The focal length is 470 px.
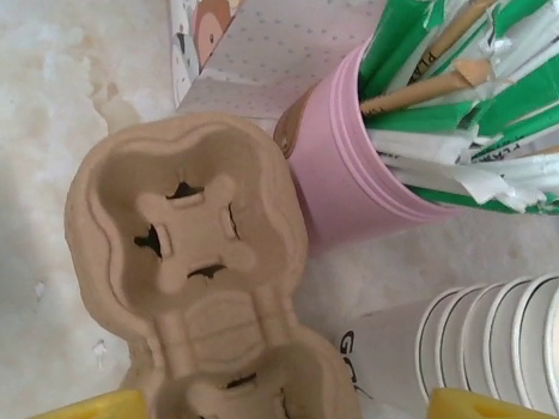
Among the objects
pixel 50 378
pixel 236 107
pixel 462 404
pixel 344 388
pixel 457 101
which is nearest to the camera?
pixel 462 404

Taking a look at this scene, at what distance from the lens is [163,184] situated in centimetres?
25.7

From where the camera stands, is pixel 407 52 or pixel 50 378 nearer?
pixel 407 52

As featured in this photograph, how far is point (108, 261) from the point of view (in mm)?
216

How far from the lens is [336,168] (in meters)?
0.25

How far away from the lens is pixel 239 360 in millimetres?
219

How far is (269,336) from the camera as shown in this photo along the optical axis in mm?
230

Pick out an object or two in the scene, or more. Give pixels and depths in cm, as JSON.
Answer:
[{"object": "carrier", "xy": [201, 277], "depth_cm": 25.4}]

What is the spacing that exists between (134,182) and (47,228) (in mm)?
84

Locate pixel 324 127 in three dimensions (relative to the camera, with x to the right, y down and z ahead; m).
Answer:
(0.024, -0.042, 0.247)

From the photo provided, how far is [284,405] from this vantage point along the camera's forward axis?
257 mm

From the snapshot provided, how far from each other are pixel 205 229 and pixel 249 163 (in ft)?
0.16

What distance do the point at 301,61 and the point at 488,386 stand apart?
0.21 m

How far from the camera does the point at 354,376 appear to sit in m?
0.33

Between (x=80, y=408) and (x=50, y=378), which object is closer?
(x=80, y=408)

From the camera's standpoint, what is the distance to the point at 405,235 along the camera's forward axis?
0.42m

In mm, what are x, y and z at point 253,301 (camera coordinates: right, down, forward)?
(-13, 44, 225)

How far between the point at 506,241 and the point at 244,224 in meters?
0.34
